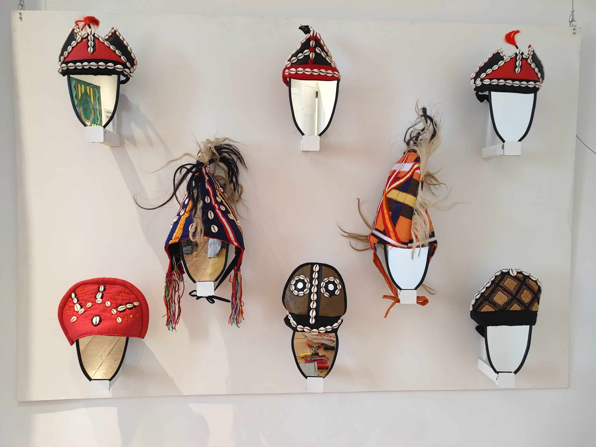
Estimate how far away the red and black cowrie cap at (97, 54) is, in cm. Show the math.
Opposite edges: (58, 60), (136, 60)
Real span ≈ 21.0 cm
Apparent span = 136 - 58 = 78 px
Focal length ≈ 350 px
Depth = focal length × real span / apparent span = 350 × 21.0 / 78 = 94.2 cm
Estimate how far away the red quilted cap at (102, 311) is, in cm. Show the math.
Opposite edges: (57, 312), (148, 312)
Real span ≈ 26.5 cm
Apparent span = 148 - 57 = 91 px
Depth = focal length × real span / apparent span = 350 × 26.5 / 91 = 101.9 cm
